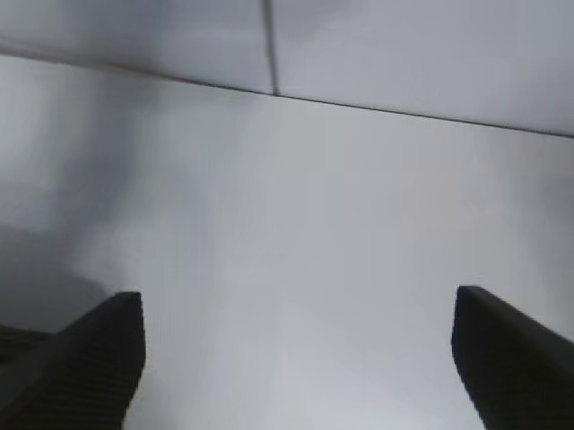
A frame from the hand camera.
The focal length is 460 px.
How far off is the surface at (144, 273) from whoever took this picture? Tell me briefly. I'd estimate 0.403 meters.
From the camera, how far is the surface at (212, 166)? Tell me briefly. It's about 0.428 meters away.
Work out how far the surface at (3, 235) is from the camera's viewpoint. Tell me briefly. 0.413 meters or so.
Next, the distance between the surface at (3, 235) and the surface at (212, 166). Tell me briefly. Somewhere around 0.193 meters.
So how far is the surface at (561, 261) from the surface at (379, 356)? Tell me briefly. ~0.188 meters
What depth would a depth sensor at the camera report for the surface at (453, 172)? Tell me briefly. I'd estimate 0.435 meters.
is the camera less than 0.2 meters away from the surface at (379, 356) no
